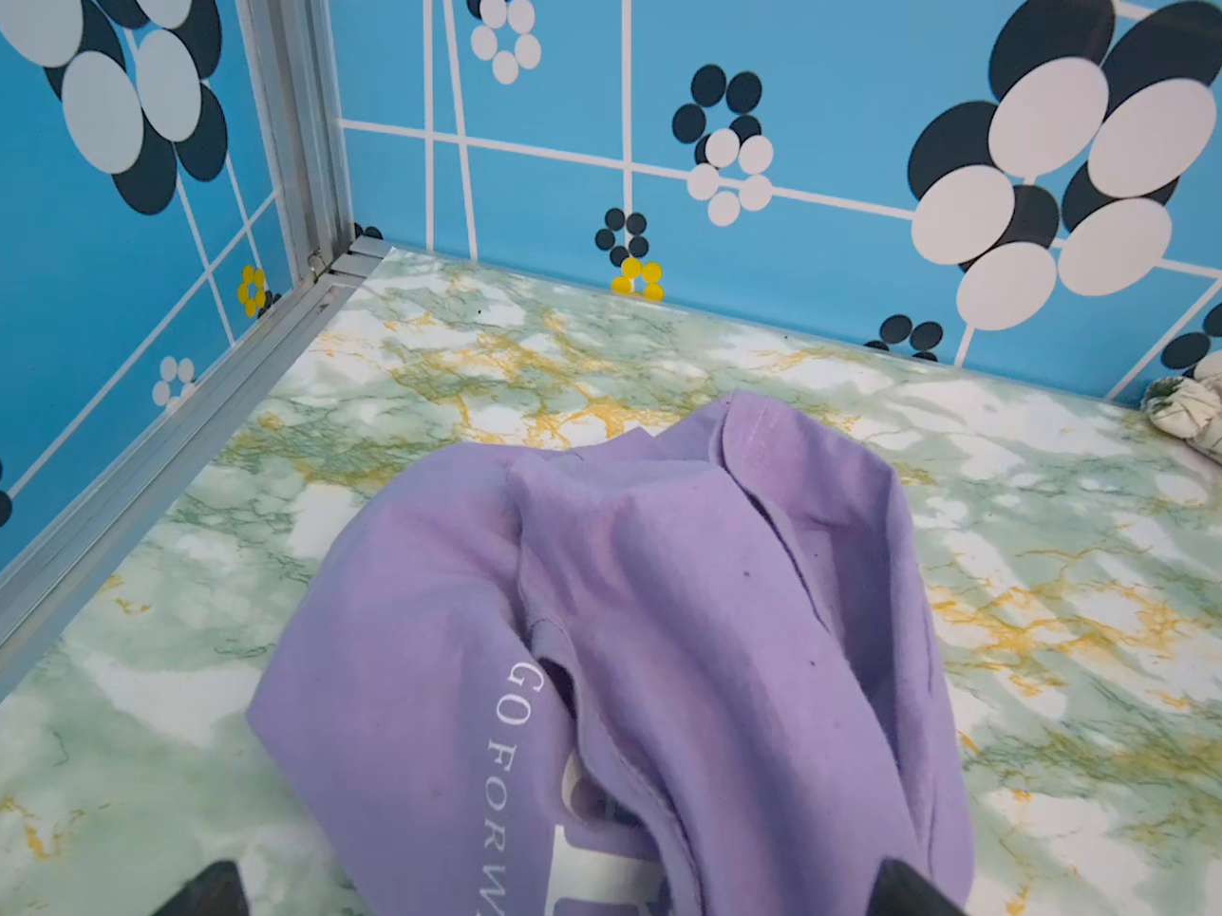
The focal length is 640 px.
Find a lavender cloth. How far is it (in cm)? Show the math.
Pixel: (599, 714)
Opposite edges: (338, 854), (954, 740)
Apparent size = √((954 - 338)² + (854 - 740)²) = 626 px
True size ≈ 17.7 cm
Depth = focal length × true size / apparent size = 640 × 17.7 / 626 = 18.1 cm
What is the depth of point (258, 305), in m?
0.452
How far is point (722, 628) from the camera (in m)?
0.173
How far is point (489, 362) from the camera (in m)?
0.383
